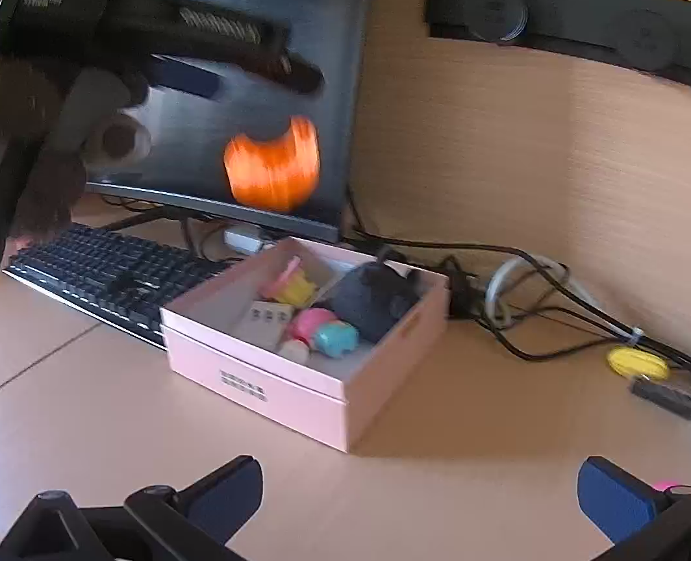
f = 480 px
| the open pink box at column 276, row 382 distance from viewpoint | 36 centimeters |
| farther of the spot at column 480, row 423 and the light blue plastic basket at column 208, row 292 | Not in view |
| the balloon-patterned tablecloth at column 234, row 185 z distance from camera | Balloon-patterned tablecloth not found |
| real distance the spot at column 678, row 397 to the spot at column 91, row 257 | 70 centimeters |
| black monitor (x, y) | column 256, row 102 |
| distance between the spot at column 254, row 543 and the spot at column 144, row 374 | 22 centimeters |
